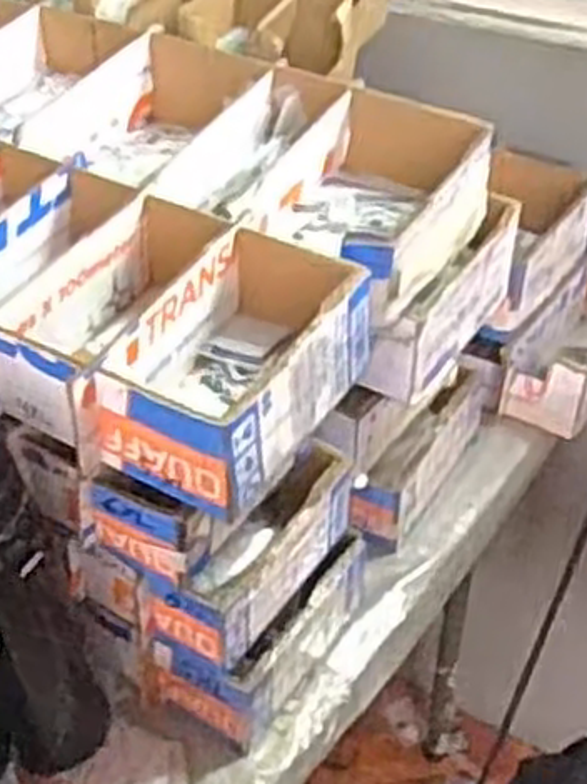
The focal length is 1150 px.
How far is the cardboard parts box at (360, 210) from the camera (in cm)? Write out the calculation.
Opposite edges: (491, 126), (369, 283)
Physical size ≈ 13.0 cm
Size in pixels = √((491 − 369)² + (283 − 126)²) = 199 px
Distance from the camera = focal length × physical size / size in pixels = 1150 × 13.0 / 199 = 75.1 cm
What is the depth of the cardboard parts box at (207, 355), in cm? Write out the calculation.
Opposite edges: (323, 254), (141, 481)
Physical size ≈ 16.6 cm
Size in pixels = √((323 − 141)² + (481 − 254)²) = 291 px
Distance from the camera = focal length × physical size / size in pixels = 1150 × 16.6 / 291 = 65.6 cm
